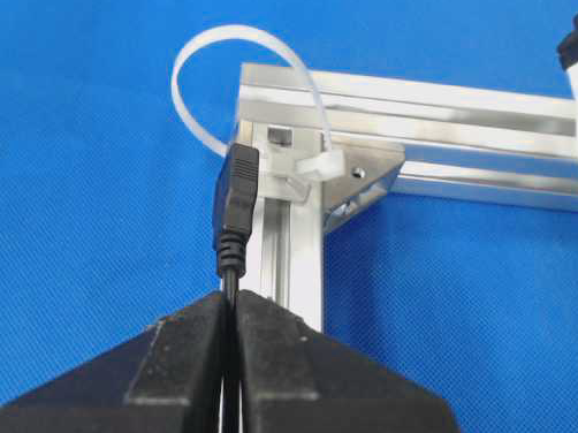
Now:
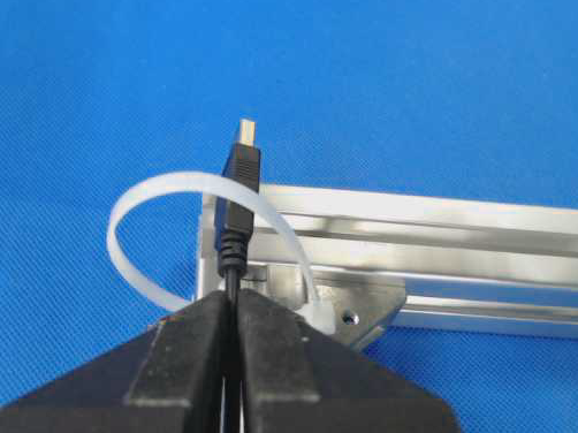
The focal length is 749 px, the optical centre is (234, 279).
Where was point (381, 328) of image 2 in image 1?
[383, 189]
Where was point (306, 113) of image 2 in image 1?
[322, 27]
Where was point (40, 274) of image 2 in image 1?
[102, 144]
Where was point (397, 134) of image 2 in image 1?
[400, 46]
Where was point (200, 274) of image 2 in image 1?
[238, 133]
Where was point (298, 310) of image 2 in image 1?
[317, 157]
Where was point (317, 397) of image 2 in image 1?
on the gripper
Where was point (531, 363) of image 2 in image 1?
[504, 225]
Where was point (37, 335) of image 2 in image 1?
[101, 190]
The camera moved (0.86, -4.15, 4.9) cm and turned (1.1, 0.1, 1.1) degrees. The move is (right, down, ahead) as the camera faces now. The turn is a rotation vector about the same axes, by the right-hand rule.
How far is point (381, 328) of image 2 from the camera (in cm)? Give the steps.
Match in image 1: (383, 189)
Lens distortion: small
Without the rotation = (383, 189) rotated by (-1.1, -0.1, -1.1) degrees = (380, 201)
Disparity in y = 201 − 328 = -127 px
Pixels from centre = 201 − 279 = -78 px
Depth = (focal length × move down − pixels from centre × move ahead) / disparity = (749 × (-4.15) − (-78) × 4.9) / (-127) = (-3108.35 − (-382.2)) / (-127) = -2726.15 / (-127) = 21.5 cm
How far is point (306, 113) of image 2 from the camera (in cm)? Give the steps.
Match in image 1: (322, 27)
Lens distortion: small
Without the rotation = (322, 27) rotated by (-1.1, -0.1, -1.1) degrees = (315, 41)
Disparity in y = 41 − 113 = -72 px
Pixels from centre = 41 − 279 = -238 px
Depth = (focal length × move down − pixels from centre × move ahead) / disparity = (749 × (-4.15) − (-238) × 4.9) / (-72) = (-3108.35 − (-1166.2)) / (-72) = -1942.15 / (-72) = 27.0 cm
